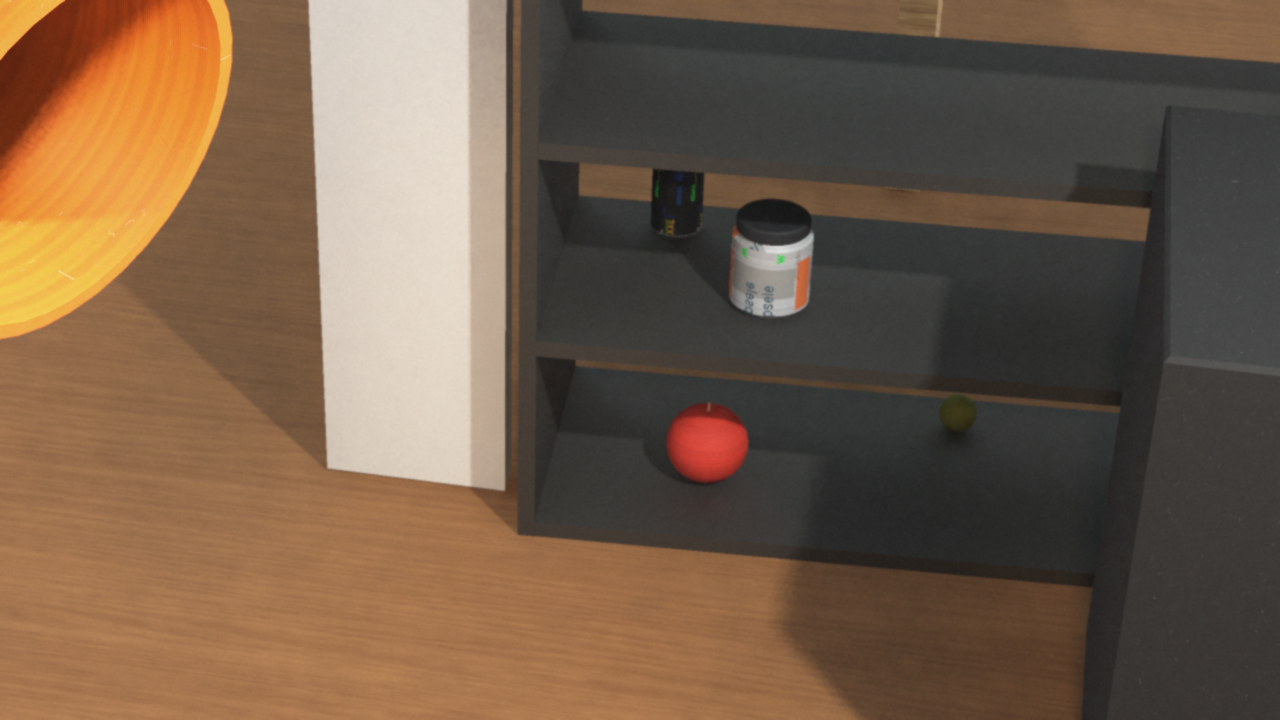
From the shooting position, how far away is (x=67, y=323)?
9.495 feet

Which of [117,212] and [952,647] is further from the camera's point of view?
[952,647]

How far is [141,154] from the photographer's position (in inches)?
19.31

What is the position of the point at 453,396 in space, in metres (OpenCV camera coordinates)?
(-0.187, 0.037, 2.583)

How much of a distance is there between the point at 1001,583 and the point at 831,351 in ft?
0.968

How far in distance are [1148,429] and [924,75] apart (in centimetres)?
69.0

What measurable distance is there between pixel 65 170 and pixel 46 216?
1.0 centimetres

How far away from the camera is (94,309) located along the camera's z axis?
115.04 inches

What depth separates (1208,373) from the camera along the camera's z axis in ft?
5.936

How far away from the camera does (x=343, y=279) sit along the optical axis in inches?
99.77

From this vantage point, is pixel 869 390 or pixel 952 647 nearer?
pixel 952 647

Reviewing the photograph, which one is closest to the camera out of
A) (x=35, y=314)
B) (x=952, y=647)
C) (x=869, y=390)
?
(x=35, y=314)

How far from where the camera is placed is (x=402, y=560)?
253.0 cm

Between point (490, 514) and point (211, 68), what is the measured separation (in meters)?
2.134

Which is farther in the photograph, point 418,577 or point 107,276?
point 418,577

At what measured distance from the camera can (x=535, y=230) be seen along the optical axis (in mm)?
2389

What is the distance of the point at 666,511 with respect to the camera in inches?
101.82

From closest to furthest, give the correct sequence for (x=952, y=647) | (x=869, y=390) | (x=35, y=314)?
(x=35, y=314) < (x=952, y=647) < (x=869, y=390)

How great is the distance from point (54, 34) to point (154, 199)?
3.8 cm

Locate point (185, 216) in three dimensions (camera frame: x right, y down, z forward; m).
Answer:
(-0.550, -0.174, 3.115)

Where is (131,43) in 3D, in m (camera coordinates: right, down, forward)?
(-0.096, -0.060, 0.486)

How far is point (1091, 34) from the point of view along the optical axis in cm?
365.3

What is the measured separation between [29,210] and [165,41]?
0.042m
